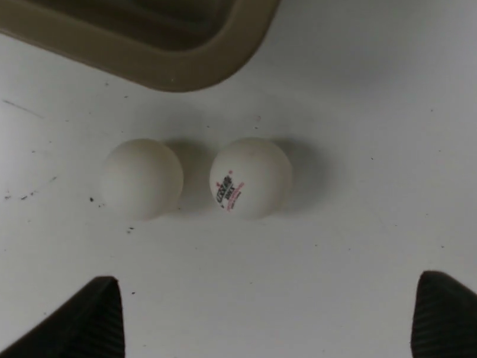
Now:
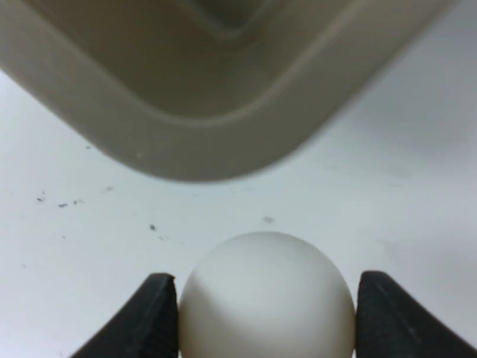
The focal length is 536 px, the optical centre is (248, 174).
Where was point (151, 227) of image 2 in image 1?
[91, 200]
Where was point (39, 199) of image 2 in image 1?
[6, 197]
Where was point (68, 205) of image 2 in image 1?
[28, 196]
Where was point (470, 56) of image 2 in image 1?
[283, 24]
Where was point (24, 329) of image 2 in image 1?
[16, 300]
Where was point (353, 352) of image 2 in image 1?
on the gripper
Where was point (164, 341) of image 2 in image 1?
on the gripper
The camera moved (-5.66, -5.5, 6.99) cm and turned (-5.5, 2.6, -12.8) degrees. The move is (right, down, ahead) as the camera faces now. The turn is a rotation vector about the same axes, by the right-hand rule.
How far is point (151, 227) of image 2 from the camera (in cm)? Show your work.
In image 1: (91, 200)
Lens distortion: small
With the camera's turn undone = (91, 200) rotated by (5.5, -2.6, 12.8) degrees = (68, 110)
Shift in y = 110 − 227 = -117 px
Pixels from centre = 110 − 174 = -64 px
Depth = (focal length × move down − pixels from centre × move ahead) ÷ shift = (536 × (-5.5) − (-64) × 6.99) ÷ (-117) = (-2948 − (-447.36)) ÷ (-117) = -2500.64 ÷ (-117) = 21.4 cm
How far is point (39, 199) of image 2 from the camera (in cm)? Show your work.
In image 1: (6, 197)
Lens distortion: small
With the camera's turn undone = (6, 197) rotated by (5.5, -2.6, 12.8) degrees = (-18, 87)
Shift in y = 87 − 199 = -112 px
Pixels from centre = 87 − 174 = -87 px
Depth = (focal length × move down − pixels from centre × move ahead) ÷ shift = (536 × (-5.5) − (-87) × 6.99) ÷ (-112) = (-2948 − (-608.13)) ÷ (-112) = -2339.87 ÷ (-112) = 20.9 cm
